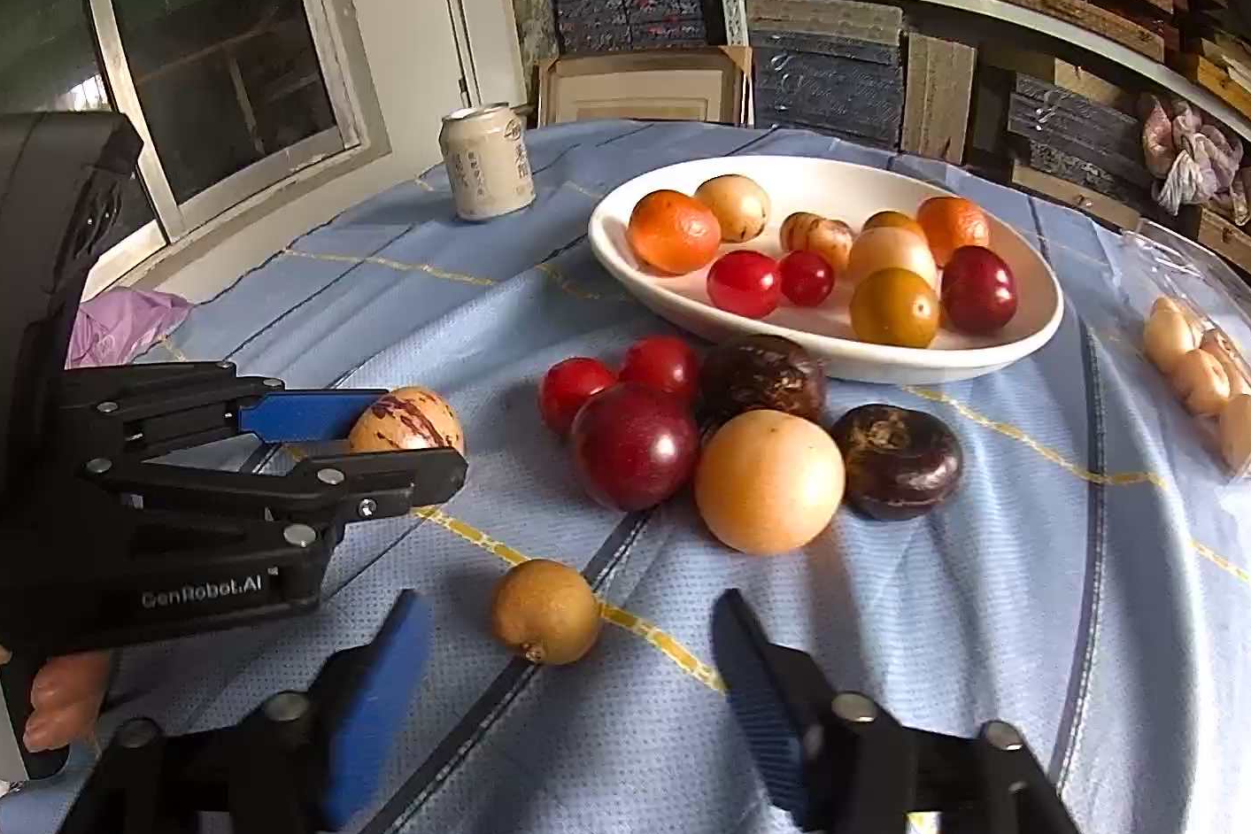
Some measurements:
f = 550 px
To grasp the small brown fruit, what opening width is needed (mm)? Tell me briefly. The small brown fruit is approximately 30 millimetres in width.
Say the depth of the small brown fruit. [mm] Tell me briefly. The distance between the lens and the small brown fruit is 132 millimetres.
